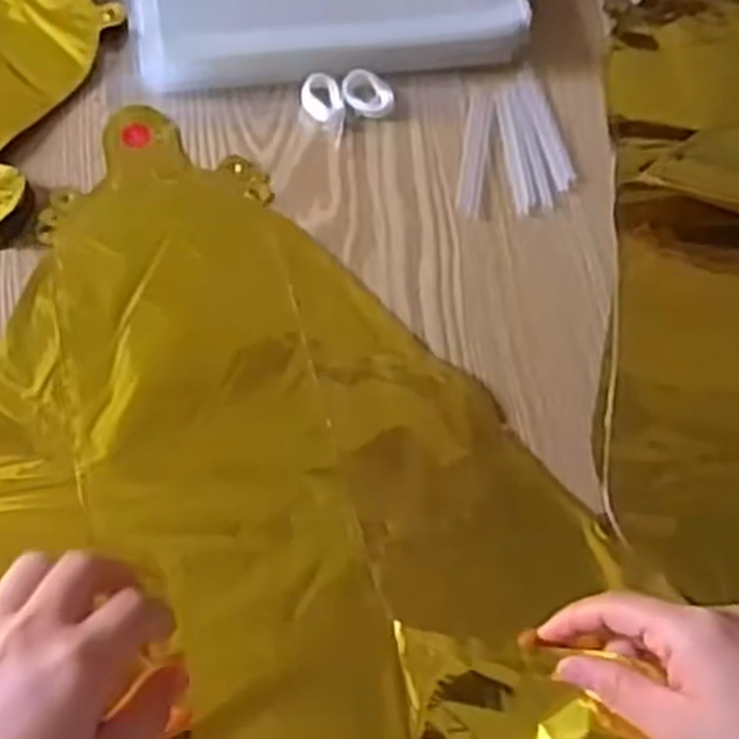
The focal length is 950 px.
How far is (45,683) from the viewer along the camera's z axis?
0.30m

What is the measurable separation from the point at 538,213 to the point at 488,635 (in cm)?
23.6

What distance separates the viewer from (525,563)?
450 mm

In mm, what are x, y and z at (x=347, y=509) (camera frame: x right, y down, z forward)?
(-11, 67, 451)

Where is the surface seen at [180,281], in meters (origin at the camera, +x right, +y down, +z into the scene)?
(-0.099, -0.045, 0.494)

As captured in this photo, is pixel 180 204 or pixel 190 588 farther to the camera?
pixel 180 204

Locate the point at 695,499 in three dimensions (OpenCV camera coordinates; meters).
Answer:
(0.153, 0.065, 0.486)

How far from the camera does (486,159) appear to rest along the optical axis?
22.01 inches

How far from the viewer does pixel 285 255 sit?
51.1cm

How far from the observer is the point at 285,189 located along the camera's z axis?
53.1 cm

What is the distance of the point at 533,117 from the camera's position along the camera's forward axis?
57.4 centimetres

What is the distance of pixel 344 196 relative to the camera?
53.4 centimetres

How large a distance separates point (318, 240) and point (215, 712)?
0.825ft

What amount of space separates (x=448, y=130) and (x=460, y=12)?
6.5 cm

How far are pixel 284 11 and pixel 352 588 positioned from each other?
328 millimetres

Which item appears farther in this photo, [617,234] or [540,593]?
[617,234]

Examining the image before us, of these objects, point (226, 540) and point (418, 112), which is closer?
point (226, 540)

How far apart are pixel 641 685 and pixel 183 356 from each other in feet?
0.84

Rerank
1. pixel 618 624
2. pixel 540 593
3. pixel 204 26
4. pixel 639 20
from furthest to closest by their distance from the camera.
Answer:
pixel 639 20
pixel 204 26
pixel 540 593
pixel 618 624

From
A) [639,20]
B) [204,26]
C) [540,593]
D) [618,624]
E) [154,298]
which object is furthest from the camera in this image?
[639,20]

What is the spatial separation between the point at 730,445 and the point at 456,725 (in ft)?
0.64

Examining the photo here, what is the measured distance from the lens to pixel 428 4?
0.57 meters

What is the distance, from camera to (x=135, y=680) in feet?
1.12
